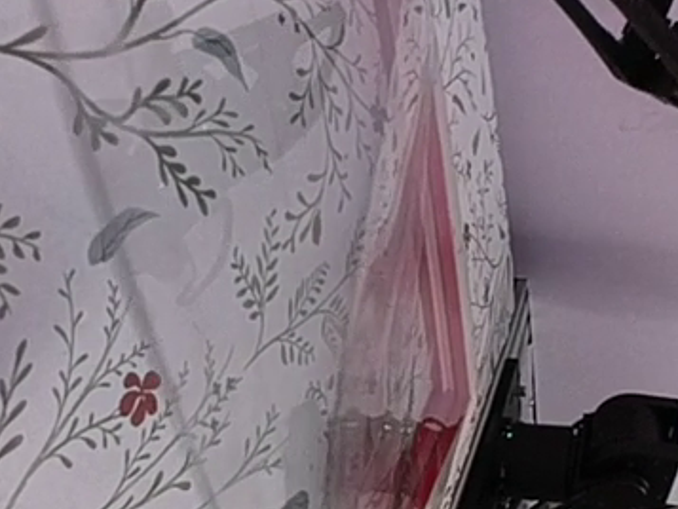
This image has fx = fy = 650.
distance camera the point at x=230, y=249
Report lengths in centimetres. The point at x=230, y=249 sits about 18.0 centimetres away.
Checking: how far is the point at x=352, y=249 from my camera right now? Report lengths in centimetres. 25.9 centimetres, roughly.
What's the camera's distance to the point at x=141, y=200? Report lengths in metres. The depth is 0.147 metres.
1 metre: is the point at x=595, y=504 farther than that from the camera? no
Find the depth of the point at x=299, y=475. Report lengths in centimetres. Its depth is about 21.7 centimetres.
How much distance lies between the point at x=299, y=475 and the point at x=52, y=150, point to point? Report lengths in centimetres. roughly 14.3 centimetres
